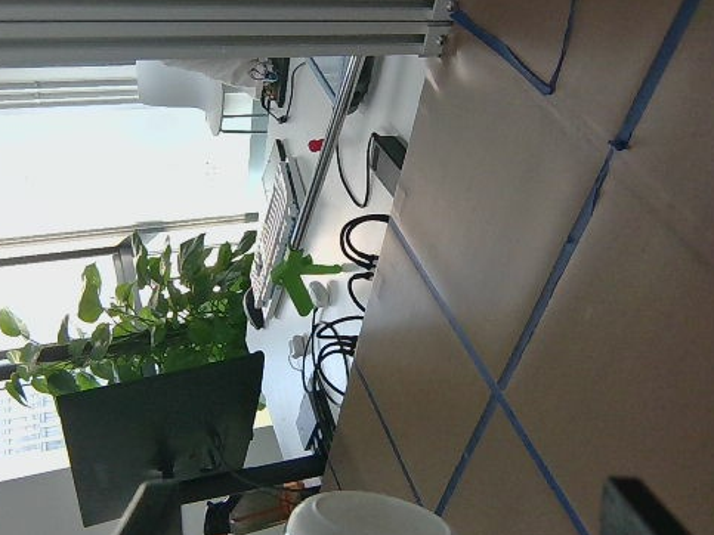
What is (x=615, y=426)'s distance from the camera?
0.468 meters

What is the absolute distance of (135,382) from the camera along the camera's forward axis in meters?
1.026

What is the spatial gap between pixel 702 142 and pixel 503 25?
0.655ft

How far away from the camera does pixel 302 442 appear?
1373mm

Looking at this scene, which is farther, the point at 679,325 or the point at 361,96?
the point at 361,96

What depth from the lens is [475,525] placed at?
666mm

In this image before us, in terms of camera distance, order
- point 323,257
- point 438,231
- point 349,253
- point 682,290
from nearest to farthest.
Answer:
point 682,290, point 438,231, point 349,253, point 323,257

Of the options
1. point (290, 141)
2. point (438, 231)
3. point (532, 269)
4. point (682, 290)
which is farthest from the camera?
point (290, 141)

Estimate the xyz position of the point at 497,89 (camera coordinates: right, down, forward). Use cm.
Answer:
(11.0, -13.9, 53.7)

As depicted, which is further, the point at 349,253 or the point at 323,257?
the point at 323,257

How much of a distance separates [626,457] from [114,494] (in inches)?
40.71

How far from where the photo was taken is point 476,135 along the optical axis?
573 millimetres

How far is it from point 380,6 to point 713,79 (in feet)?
0.871

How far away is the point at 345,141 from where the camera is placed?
40.85 inches

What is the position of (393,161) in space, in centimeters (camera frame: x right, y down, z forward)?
(4.5, -12.8, 82.9)

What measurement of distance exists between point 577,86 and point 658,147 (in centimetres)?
8.0

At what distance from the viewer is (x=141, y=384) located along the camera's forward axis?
3.402 ft

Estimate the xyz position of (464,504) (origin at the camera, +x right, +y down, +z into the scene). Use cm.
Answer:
(10.5, 23.1, 68.0)

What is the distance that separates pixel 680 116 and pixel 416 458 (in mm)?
497

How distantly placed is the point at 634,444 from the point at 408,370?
0.328 metres

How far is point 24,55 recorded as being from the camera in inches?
18.21

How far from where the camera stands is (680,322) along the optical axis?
40.6cm

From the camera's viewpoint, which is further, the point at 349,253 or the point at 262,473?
the point at 262,473
